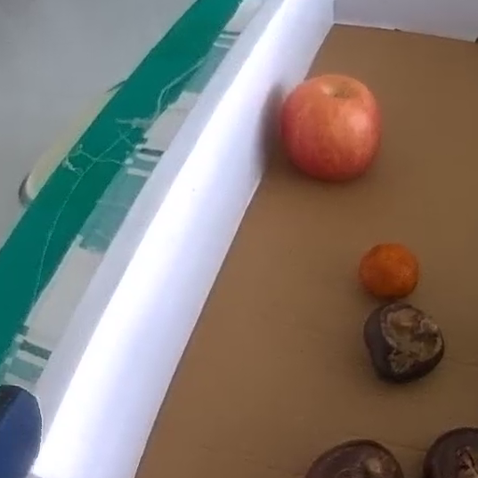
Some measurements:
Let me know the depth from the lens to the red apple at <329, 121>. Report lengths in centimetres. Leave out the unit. 32.2
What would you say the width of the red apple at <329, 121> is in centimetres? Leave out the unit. 6.2
